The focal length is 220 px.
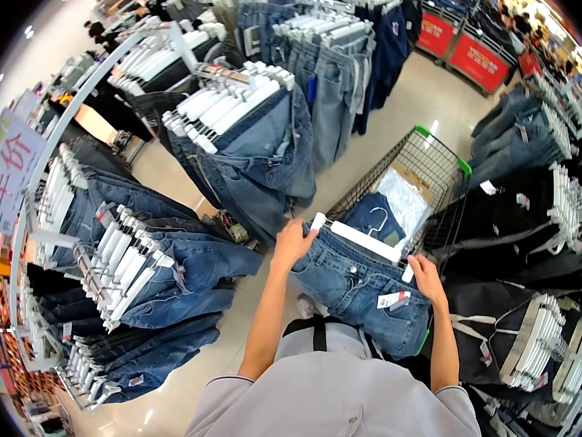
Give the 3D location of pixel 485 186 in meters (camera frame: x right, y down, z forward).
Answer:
(0.994, -0.187, 0.812)

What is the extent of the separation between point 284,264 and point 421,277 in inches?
12.96

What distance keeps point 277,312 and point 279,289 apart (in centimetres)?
5.2

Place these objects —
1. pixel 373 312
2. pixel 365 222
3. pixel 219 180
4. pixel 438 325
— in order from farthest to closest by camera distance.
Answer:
pixel 365 222
pixel 219 180
pixel 373 312
pixel 438 325

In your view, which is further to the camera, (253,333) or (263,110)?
(263,110)

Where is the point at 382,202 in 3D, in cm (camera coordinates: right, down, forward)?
(45.7, -8.2, 104.9)

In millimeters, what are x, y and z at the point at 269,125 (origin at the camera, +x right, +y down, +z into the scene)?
(-63, -267, 601)

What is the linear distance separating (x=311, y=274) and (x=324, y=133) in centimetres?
77.7

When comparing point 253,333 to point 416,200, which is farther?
point 416,200

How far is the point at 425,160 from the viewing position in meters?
0.999

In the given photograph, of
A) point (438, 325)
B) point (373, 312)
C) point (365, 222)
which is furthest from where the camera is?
point (365, 222)

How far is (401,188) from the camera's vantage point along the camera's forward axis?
108.4 centimetres

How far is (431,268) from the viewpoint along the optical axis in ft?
1.489

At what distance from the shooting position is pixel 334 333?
52.0 cm

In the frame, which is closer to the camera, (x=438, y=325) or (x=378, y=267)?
(x=438, y=325)

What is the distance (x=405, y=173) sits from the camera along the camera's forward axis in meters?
1.111

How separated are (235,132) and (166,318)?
2.337 feet

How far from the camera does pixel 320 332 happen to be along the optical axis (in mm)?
525

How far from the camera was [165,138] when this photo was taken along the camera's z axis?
57.6cm

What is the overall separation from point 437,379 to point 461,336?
35.4cm

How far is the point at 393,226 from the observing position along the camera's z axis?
992 millimetres

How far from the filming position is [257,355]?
373 mm

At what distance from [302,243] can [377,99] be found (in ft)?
5.100
